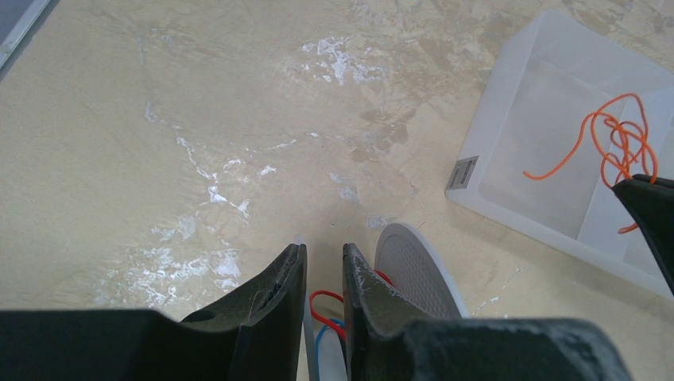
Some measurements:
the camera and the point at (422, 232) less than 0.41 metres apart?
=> yes
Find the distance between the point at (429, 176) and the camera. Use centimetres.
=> about 31.8 centimetres
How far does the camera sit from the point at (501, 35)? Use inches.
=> about 13.1 inches
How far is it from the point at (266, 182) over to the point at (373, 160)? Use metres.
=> about 0.098 metres
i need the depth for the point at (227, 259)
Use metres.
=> about 0.291 metres
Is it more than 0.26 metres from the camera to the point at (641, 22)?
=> yes
